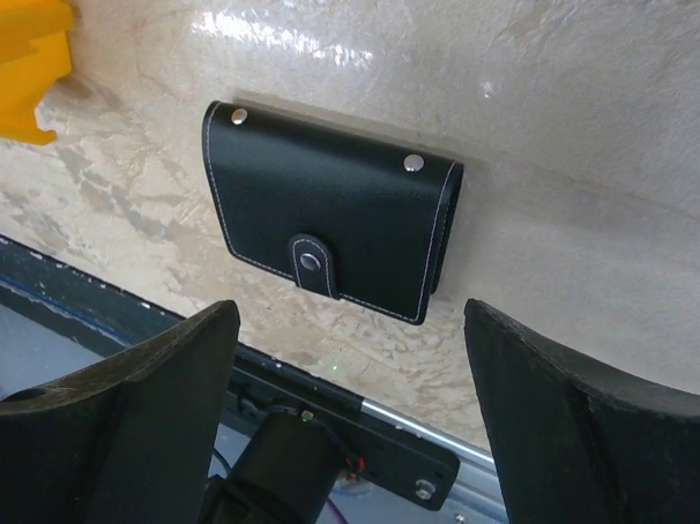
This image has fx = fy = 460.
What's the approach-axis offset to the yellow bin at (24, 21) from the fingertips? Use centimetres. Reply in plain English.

Something like 10.0 centimeters.

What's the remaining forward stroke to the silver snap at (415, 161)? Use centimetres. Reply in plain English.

About 4.3 centimeters along the axis.

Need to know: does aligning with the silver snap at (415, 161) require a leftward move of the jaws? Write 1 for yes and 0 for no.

0

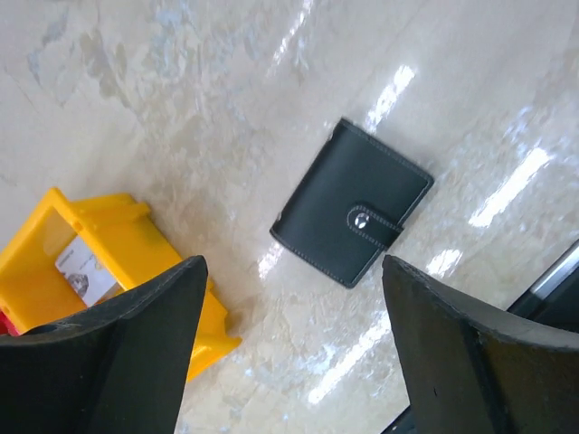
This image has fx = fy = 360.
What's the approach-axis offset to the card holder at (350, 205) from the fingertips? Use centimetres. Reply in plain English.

Something like 9.0 centimeters.

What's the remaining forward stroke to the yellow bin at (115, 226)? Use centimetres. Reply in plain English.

About 9.1 centimeters along the axis.

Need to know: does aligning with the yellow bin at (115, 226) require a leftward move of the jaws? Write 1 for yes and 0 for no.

1

